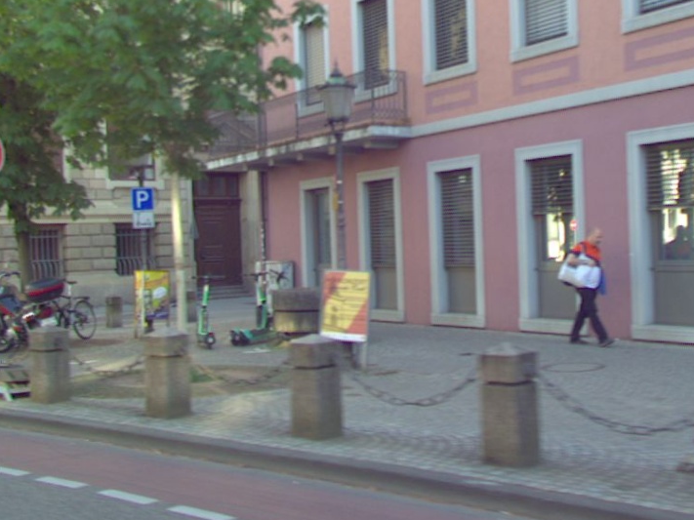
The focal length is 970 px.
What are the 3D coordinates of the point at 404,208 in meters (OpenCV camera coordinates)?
(1.12, -0.96, 18.72)

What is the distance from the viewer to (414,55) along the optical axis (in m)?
18.3

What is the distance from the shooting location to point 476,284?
17.3 metres

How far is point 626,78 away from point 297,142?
31.5ft

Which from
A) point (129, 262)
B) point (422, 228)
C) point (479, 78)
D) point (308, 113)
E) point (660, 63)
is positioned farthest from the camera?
point (129, 262)

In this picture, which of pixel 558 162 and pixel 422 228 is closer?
pixel 558 162

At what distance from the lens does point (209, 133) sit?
444 inches

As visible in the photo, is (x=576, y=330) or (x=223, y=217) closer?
(x=576, y=330)

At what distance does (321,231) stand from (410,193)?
160 inches

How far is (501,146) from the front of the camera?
16331mm

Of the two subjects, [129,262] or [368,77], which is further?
[129,262]

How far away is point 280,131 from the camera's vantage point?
2265cm

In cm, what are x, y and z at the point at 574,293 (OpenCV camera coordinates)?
(322, 45, 1369)

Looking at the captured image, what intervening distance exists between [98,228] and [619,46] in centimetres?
2279

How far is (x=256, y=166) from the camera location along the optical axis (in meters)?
21.9

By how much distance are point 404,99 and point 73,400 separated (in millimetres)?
10270

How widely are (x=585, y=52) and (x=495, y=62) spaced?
204 cm

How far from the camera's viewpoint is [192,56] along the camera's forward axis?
11334mm

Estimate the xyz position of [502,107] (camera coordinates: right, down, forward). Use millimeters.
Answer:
(2622, -2490, 16268)

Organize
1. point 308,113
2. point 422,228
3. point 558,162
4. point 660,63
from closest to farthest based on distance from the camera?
point 660,63, point 558,162, point 422,228, point 308,113

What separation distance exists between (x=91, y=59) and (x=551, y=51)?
307 inches

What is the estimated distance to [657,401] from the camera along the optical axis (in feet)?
31.6

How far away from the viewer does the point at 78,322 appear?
1738cm
